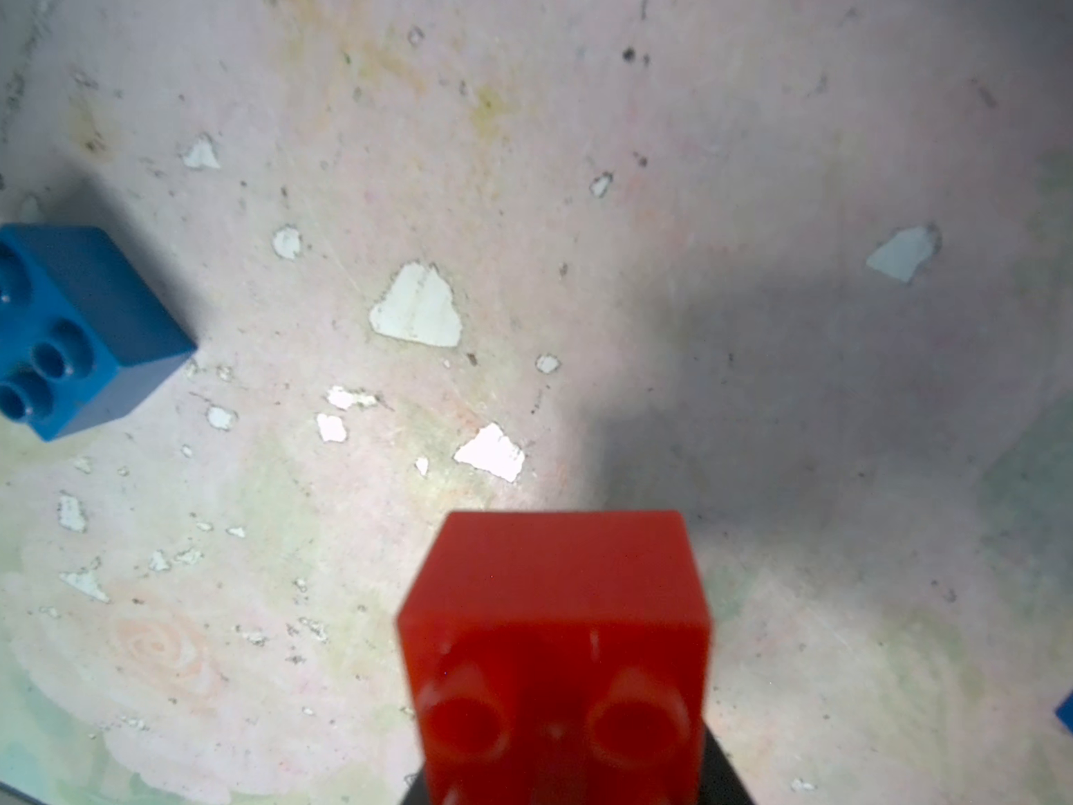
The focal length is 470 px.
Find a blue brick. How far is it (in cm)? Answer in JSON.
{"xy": [51, 312], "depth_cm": 9.4}
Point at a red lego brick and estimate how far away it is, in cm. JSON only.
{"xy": [553, 615], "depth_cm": 5.4}
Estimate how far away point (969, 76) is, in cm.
8.2
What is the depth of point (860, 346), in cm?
9.7
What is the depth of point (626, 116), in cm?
9.0
